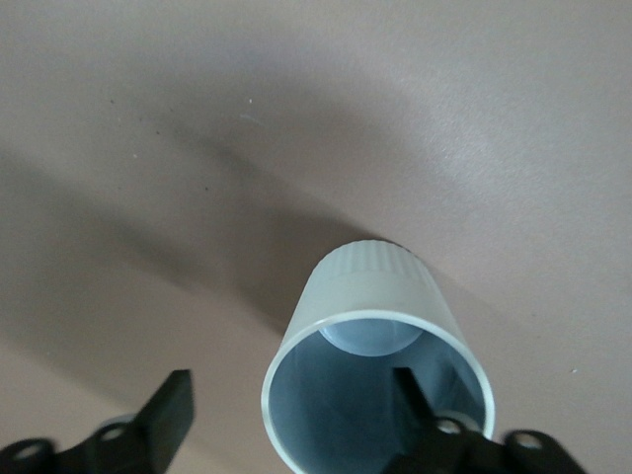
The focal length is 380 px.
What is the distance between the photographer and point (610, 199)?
188 millimetres

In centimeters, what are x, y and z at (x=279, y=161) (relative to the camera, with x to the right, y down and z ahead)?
(-2.0, -4.1, 20.2)

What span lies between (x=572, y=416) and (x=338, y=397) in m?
0.146

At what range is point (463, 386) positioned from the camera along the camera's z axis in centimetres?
14.6

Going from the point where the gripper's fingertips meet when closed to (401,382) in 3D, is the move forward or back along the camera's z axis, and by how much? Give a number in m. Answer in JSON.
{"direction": "back", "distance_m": 0.028}

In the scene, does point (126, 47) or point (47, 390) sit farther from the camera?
point (47, 390)

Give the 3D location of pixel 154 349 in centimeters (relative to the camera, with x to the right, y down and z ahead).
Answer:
(-10.6, 7.2, 24.6)

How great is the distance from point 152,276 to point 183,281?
20mm

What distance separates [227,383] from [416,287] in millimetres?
157

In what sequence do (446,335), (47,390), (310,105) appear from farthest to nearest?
(47,390)
(310,105)
(446,335)

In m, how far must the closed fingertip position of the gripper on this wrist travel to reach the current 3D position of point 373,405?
0.050

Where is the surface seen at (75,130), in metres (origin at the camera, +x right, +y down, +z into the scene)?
(-0.136, -0.060, 0.211)

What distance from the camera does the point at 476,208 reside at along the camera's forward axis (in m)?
0.197

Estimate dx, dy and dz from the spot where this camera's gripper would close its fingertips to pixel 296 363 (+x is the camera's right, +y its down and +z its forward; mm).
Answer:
(0, 0, 20)

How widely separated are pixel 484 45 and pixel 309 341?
17.2 cm

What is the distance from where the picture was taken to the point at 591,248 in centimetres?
19.5

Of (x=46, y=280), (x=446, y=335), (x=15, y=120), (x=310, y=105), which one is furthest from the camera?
(x=46, y=280)

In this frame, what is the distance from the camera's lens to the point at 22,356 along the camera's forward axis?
0.262 m

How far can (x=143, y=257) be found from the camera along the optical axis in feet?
0.751

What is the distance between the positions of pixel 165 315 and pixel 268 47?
0.167m

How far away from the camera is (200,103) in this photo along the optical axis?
0.199m

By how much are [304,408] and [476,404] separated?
0.075 m

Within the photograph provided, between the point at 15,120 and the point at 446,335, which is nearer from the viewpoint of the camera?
the point at 446,335

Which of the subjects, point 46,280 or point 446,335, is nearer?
point 446,335

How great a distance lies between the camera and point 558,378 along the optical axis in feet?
0.715

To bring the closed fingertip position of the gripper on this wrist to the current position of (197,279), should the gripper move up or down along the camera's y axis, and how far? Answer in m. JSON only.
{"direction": "up", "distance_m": 0.035}

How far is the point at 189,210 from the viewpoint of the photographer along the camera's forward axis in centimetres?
21.6
